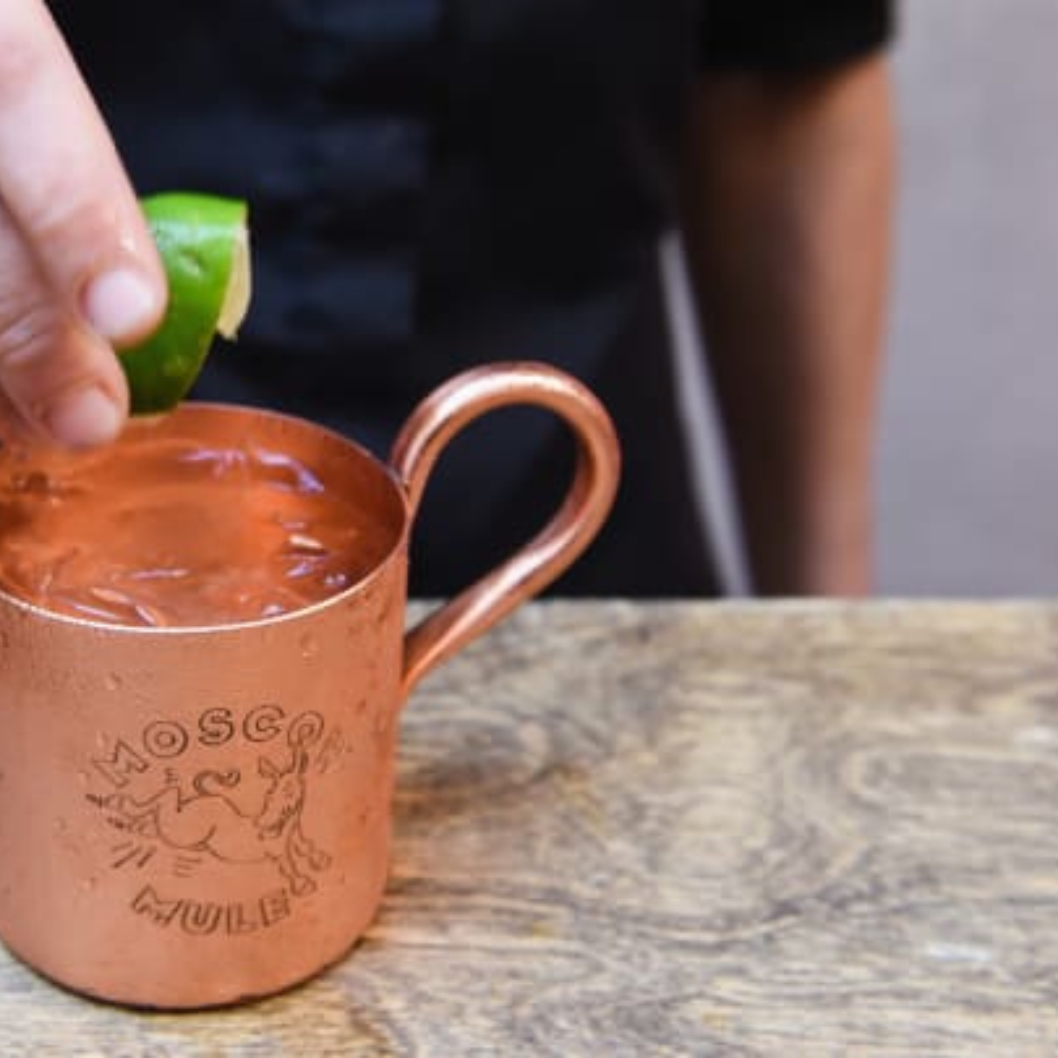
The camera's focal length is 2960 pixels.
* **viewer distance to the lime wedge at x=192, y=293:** 507mm.
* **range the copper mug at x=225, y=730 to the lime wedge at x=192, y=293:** 75mm.
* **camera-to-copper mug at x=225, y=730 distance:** 502mm.
